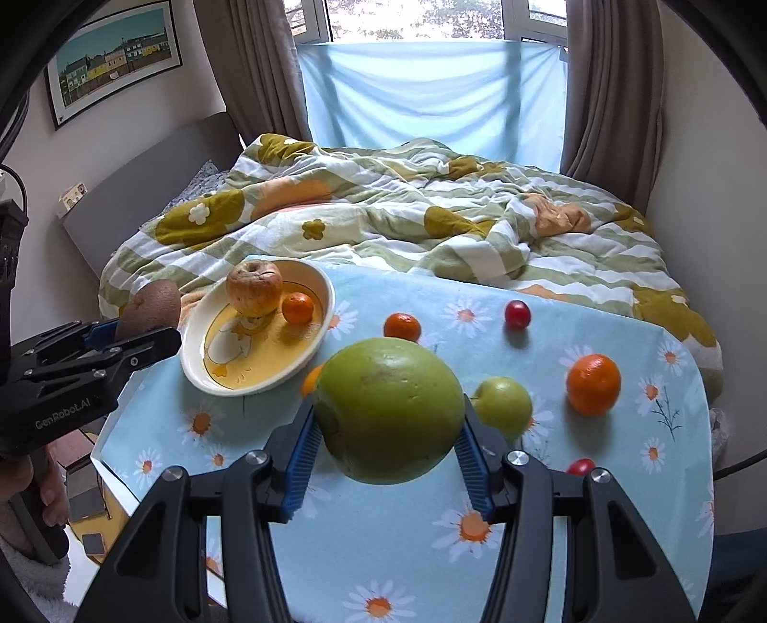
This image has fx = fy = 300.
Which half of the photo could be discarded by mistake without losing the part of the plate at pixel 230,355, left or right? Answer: right
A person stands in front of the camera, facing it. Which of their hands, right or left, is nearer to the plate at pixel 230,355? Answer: right
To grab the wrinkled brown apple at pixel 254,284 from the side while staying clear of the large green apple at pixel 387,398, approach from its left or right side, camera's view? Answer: left
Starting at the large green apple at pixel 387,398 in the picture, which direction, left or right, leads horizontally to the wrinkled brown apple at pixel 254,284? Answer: left
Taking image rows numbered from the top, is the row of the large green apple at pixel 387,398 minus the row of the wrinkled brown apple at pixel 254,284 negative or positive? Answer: positive
